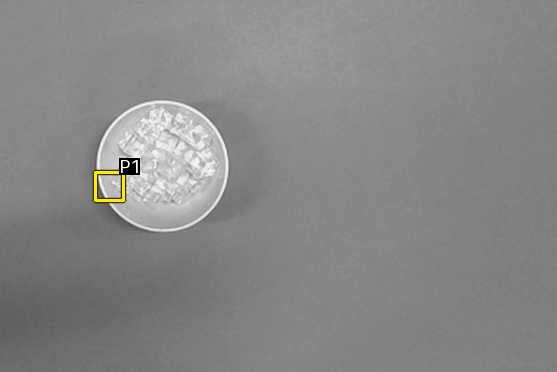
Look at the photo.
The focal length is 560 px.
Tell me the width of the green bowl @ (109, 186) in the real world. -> Roughly 13.9 cm
